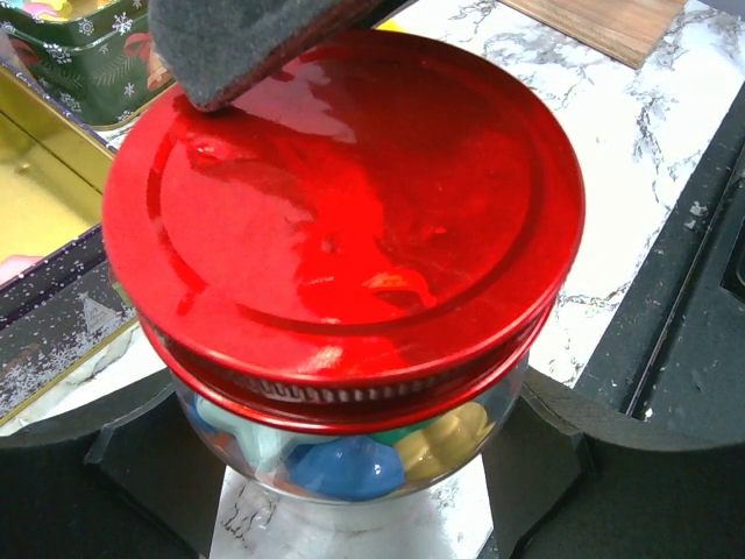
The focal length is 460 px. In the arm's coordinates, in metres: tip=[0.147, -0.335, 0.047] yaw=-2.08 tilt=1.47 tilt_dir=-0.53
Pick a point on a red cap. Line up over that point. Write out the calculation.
Red cap: pixel (342, 247)
Going straight down, the gripper lands at: (355, 343)
Gap right in the image ≈ -0.012 m
Gap up in the image ≈ -0.034 m (measured in the arm's xy plane; from this camera angle, the point appears above the landing spot)
Image right, in the arm's axes = (cos(yaw), sin(yaw)) = (cos(-2.08), sin(-2.08)) = (-0.487, -0.873)
Image up, in the arm's axes = (-sin(yaw), cos(yaw)) = (0.873, -0.487)
Move = gap right × image right + gap up × image up = -0.012 × (-0.487, -0.873) + (-0.034) × (0.873, -0.487) = (-0.024, 0.027) m
Target = tip + move = (0.147, -0.335) + (-0.024, 0.027) = (0.123, -0.308) m
Length of the move = √((-0.024)² + 0.027²) = 0.036 m
Lined up to begin with (within 0.02 m)? 0.036 ≥ 0.02, so no
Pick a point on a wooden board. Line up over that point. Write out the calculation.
Wooden board: pixel (624, 29)
Going straight down, the gripper lands at: (355, 343)
Gap right in the image ≈ 0.213 m
Gap up in the image ≈ 0.306 m
Image right, in the arm's axes = (cos(yaw), sin(yaw)) = (cos(-2.08), sin(-2.08)) = (-0.487, -0.873)
Image up, in the arm's axes = (-sin(yaw), cos(yaw)) = (0.873, -0.487)
Move = gap right × image right + gap up × image up = 0.213 × (-0.487, -0.873) + 0.306 × (0.873, -0.487) = (0.163, -0.335) m
Target = tip + move = (0.147, -0.335) + (0.163, -0.335) = (0.310, -0.670) m
Length of the move = √(0.163² + (-0.335)²) = 0.373 m
Lined up to begin with (within 0.02 m)? 0.373 ≥ 0.02, so no
